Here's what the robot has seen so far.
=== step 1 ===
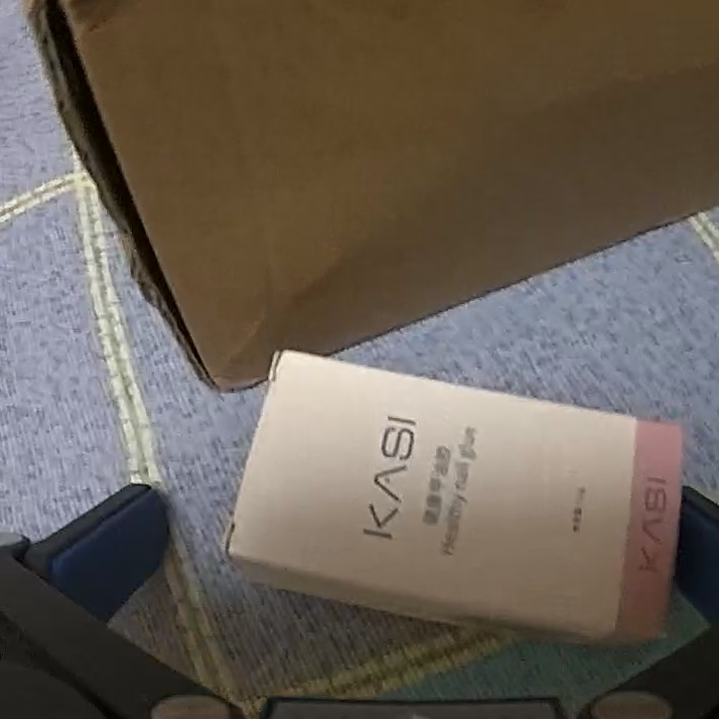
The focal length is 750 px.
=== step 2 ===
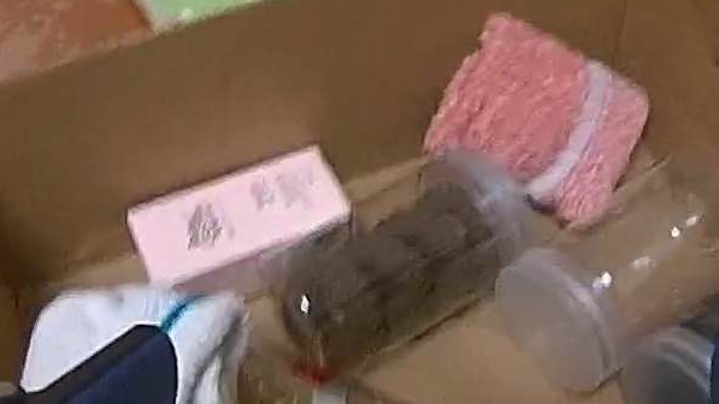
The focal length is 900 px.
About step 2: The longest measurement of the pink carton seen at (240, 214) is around 3.1 inches.
